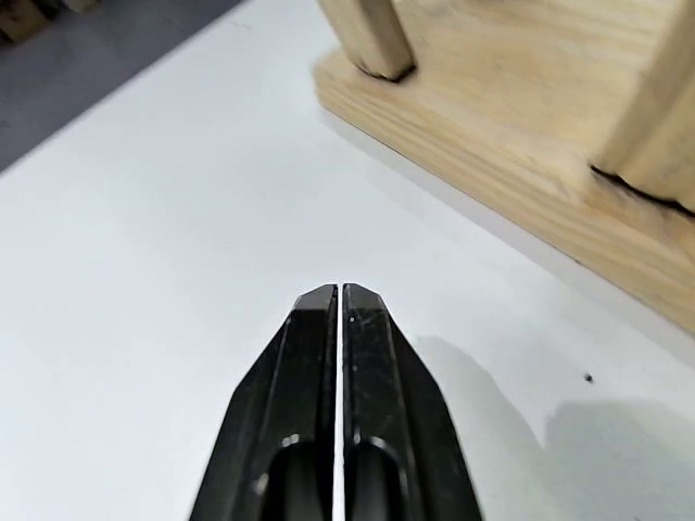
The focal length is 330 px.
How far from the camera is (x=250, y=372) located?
0.067m
